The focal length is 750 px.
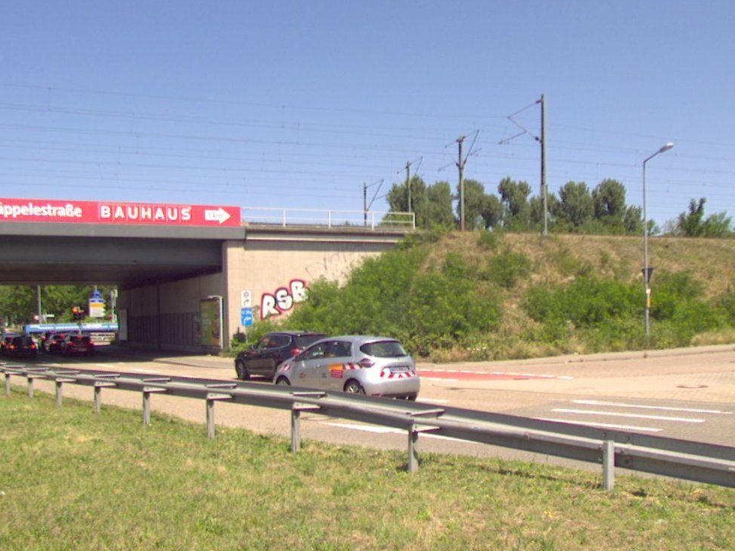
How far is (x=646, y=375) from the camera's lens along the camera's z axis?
79.2 ft

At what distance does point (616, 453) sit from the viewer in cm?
617

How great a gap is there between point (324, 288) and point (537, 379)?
16.6 metres

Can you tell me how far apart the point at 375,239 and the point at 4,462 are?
113 ft

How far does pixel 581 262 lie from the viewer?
136ft

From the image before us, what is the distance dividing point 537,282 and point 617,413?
26.0 m

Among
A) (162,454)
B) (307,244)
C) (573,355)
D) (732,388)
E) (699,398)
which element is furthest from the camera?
(307,244)

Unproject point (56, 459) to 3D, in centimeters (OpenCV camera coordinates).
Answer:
(-372, 214, 887)

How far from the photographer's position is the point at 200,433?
11.0 metres

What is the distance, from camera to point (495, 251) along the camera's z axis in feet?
131

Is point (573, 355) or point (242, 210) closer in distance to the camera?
point (573, 355)

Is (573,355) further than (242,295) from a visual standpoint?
No

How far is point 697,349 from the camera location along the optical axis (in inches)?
1306

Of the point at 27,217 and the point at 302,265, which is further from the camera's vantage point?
the point at 302,265

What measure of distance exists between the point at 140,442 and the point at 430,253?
107ft

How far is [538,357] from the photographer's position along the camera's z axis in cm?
3179

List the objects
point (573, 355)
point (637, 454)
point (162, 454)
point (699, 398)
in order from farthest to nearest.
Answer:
1. point (573, 355)
2. point (699, 398)
3. point (162, 454)
4. point (637, 454)

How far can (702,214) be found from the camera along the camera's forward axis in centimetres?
6408

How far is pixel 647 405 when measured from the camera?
51.0ft

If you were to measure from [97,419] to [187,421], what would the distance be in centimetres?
150

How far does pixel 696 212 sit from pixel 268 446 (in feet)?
204

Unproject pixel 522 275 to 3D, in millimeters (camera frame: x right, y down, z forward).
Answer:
(8357, 16, 40198)

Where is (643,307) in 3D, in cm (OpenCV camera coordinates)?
(1427, 162, 3865)
